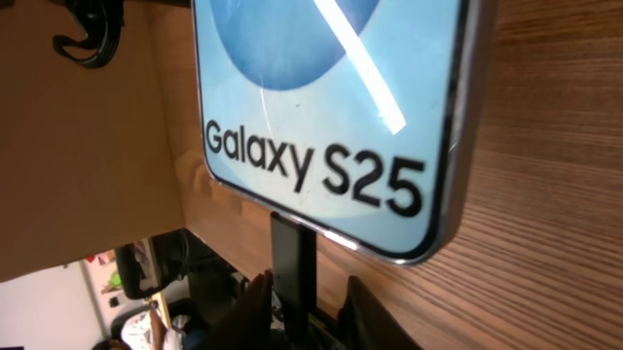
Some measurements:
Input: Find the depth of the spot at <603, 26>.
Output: Approx. 17.8 centimeters
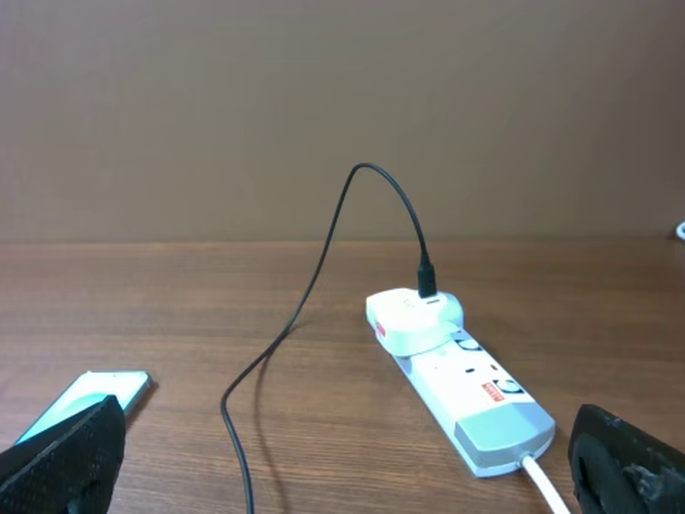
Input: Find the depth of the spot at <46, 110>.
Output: Approx. 63.1 centimeters
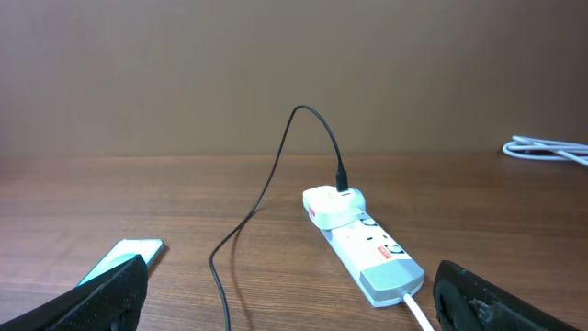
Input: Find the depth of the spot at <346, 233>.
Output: Approx. 35.3 centimeters
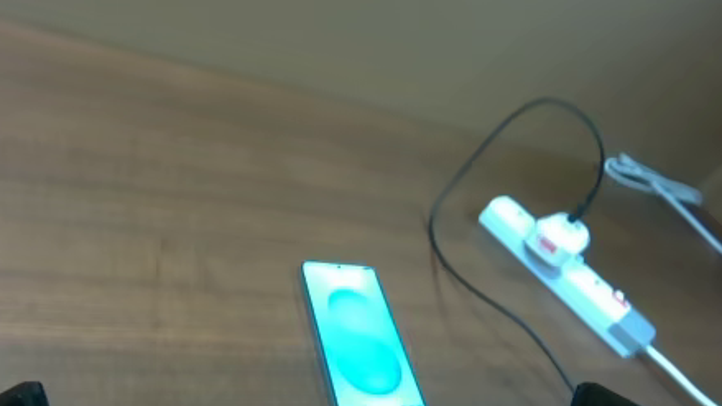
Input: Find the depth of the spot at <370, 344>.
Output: Approx. 39.2 centimeters
